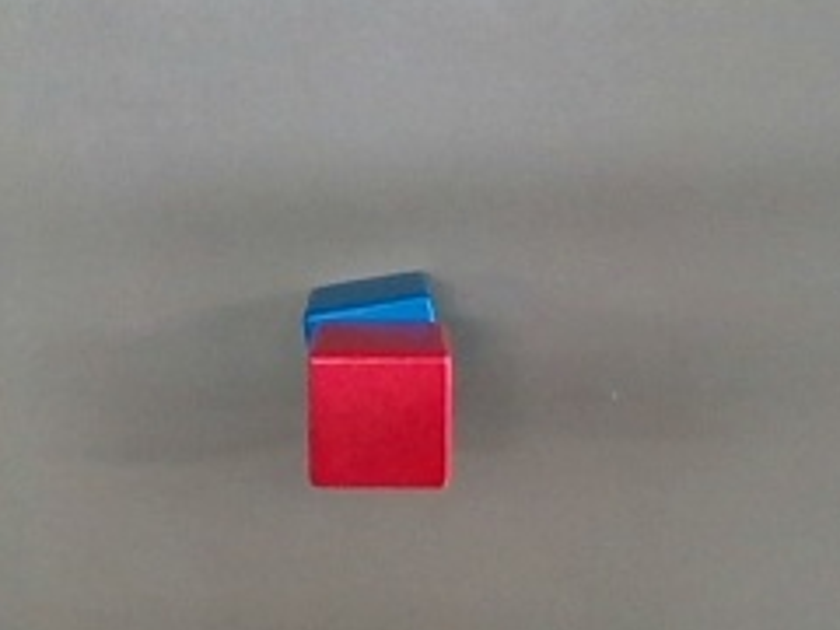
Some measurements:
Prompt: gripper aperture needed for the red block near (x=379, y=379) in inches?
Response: 1.9 inches

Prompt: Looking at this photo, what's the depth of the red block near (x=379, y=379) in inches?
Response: 18.3 inches

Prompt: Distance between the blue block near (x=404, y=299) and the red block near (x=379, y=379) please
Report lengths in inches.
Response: 2.4 inches

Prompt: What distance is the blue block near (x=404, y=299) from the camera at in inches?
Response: 20.5 inches

